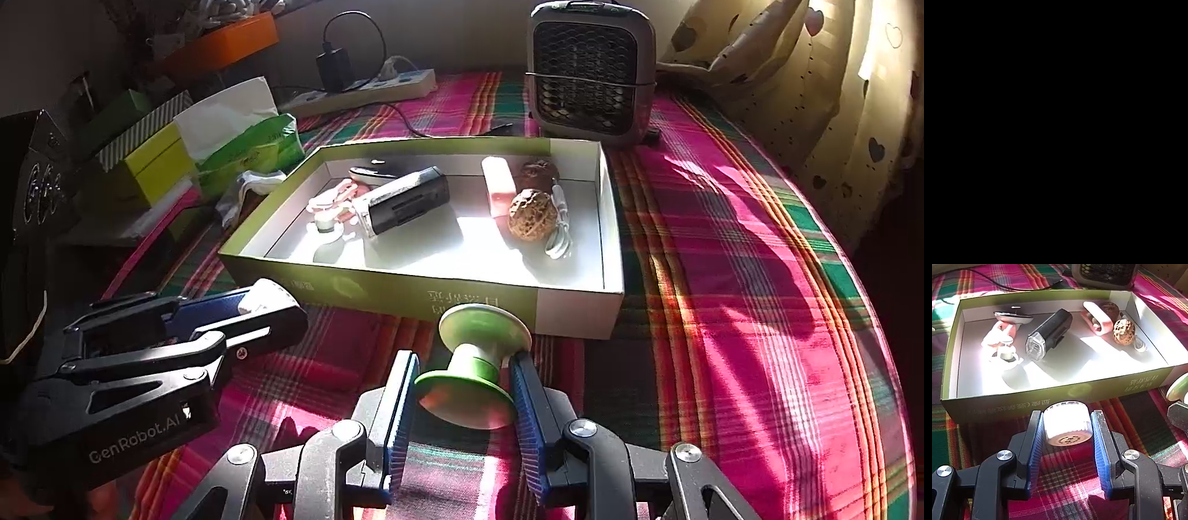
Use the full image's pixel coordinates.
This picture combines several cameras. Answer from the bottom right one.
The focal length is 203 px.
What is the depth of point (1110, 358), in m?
0.22
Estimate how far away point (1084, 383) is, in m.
0.15
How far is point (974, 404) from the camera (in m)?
0.13
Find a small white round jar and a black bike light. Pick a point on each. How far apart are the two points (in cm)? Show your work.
Small white round jar: at (1065, 423), depth ≈ 10.5 cm
Black bike light: at (1049, 335), depth ≈ 19.8 cm
Offset in the image plane ≈ 6.2 cm
Depth offset = 19.8 - 10.5 = 9.3 cm
Straight-line distance = sqrt(offset in the image plane^2 + depth offset^2) = sqrt(6.2^2 + 9.3^2) = 11.2 cm
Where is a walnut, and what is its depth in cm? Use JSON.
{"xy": [1124, 330], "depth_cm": 22.3}
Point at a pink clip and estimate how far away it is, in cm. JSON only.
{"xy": [1096, 322], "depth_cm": 25.0}
